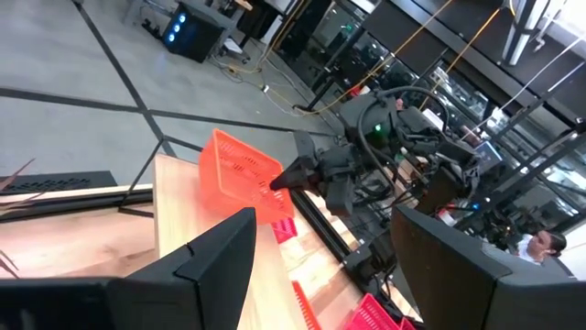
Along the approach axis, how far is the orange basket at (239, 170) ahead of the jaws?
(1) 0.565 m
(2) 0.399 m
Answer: 2
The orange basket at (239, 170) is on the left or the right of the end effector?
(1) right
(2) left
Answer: 2
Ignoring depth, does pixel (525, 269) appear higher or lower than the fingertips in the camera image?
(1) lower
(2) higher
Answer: 1
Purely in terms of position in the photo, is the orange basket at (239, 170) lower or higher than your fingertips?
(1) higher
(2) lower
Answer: 1
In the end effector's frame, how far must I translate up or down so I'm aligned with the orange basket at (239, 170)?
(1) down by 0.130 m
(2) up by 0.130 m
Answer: 1
